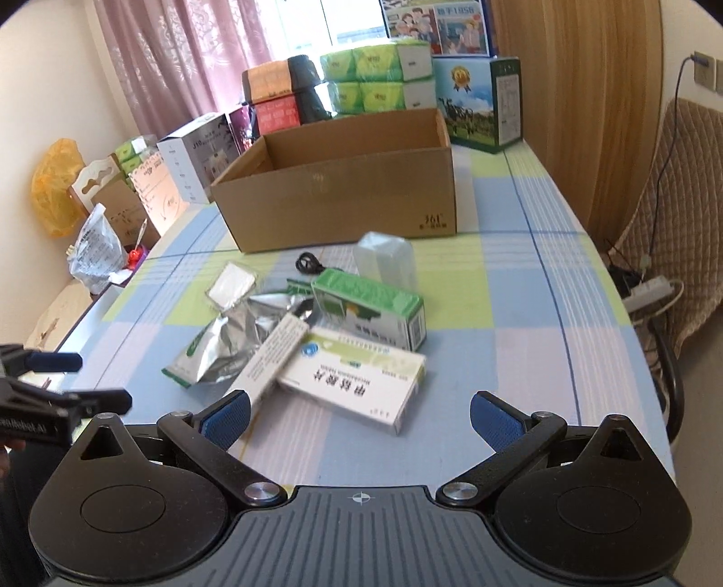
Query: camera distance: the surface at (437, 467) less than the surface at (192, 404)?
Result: yes
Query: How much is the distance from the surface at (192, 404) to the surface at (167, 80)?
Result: My estimate is 196.0cm.
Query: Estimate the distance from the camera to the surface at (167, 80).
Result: Somewhere near 133.6cm.
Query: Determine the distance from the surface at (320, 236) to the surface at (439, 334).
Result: Straight line: 23.9cm.
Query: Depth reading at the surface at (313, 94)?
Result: Approximately 64.3cm.
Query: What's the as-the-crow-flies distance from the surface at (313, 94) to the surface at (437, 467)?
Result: Estimated: 75.2cm.
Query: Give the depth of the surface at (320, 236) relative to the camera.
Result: Roughly 48.0cm.
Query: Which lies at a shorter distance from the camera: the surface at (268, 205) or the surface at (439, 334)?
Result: Pretty sure it's the surface at (439, 334).
